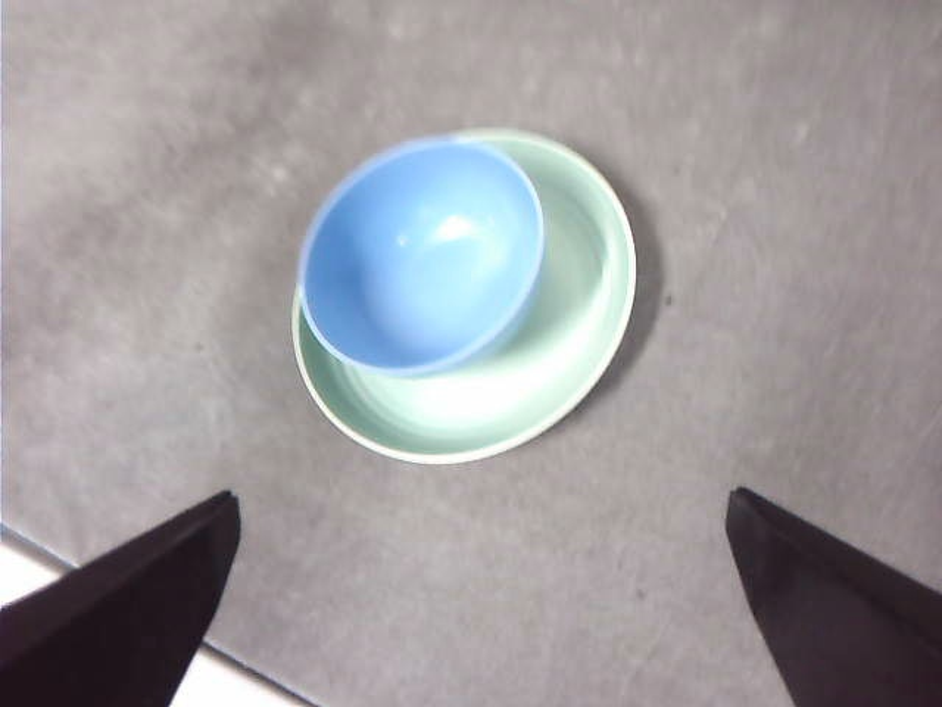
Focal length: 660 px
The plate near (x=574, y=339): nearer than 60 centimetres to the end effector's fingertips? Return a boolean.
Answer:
True
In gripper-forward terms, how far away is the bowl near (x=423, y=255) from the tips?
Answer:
29.6 centimetres.
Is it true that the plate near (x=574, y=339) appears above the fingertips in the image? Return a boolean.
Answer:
True.
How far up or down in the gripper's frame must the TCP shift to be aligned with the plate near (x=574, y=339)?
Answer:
Down by 5.1 centimetres.
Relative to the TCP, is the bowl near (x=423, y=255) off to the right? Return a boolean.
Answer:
False
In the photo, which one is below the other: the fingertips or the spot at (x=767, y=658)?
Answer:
The spot at (x=767, y=658).
